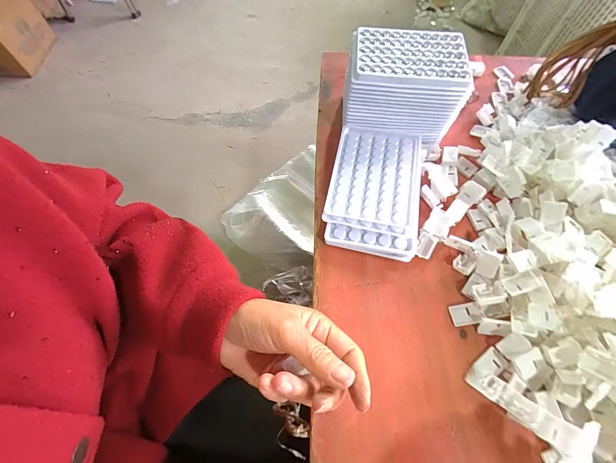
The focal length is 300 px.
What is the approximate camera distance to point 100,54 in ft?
3.829

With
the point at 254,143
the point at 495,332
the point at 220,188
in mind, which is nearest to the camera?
the point at 495,332

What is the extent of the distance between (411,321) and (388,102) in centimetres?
23.8

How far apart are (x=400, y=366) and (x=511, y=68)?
479 mm

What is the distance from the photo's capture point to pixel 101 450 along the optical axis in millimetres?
288

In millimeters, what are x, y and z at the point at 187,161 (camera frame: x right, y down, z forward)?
(-412, -241, 1013)

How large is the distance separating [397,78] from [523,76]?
29.7 centimetres

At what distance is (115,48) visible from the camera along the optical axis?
116.7 cm

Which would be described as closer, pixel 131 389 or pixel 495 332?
pixel 495 332

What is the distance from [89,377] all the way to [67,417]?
3.3 cm

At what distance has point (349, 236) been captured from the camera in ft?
1.035

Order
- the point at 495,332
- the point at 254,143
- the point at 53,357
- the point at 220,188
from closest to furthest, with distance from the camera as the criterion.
the point at 53,357 → the point at 495,332 → the point at 220,188 → the point at 254,143

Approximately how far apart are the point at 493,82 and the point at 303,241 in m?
0.453

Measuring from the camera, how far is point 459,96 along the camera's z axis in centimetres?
31.9

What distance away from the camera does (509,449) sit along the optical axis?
24.8cm

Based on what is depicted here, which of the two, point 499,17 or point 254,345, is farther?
point 499,17

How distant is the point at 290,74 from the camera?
1.194 metres

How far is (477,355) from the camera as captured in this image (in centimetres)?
27.9

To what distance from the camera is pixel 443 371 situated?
0.895 feet

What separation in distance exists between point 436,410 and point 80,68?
5.163 ft

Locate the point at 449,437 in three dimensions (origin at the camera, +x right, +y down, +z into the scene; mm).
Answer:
(121, 176, 252)

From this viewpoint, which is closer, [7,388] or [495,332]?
[7,388]

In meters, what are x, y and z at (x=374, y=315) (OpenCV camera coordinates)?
(0.066, 0.084, 0.293)
